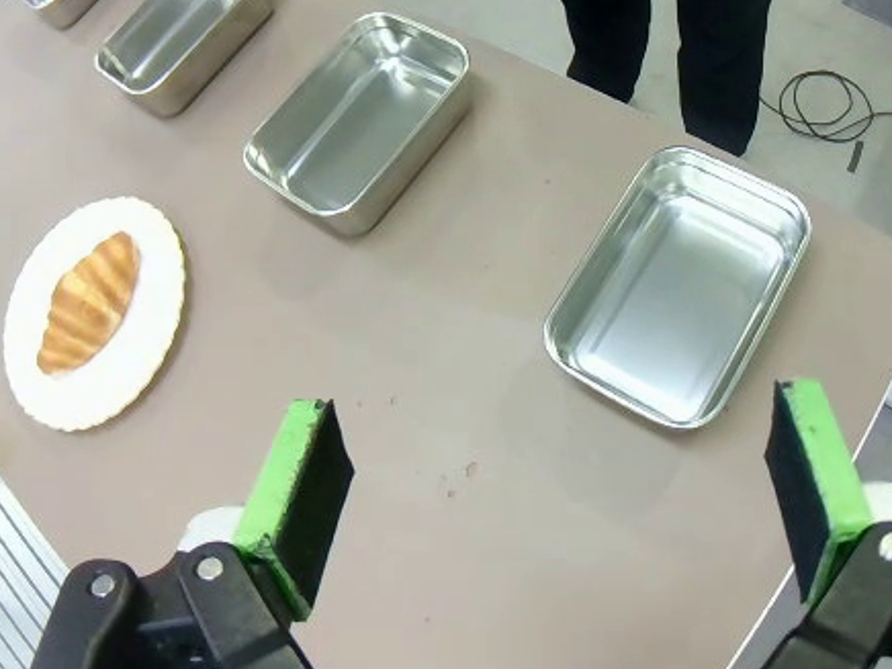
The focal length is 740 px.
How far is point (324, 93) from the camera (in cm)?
62.2
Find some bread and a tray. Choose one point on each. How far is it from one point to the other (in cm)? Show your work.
Bread: at (91, 297), depth: about 55.4 cm
Tray: at (377, 107), depth: about 64.0 cm
Offset in the image plane: about 29.3 cm
Depth offset = 64.0 - 55.4 = 8.6 cm
Straight-line distance = sqrt(offset in the image plane^2 + depth offset^2) = sqrt(29.3^2 + 8.6^2) = 30.5 cm
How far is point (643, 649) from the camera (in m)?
0.427
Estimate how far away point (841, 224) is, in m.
0.534
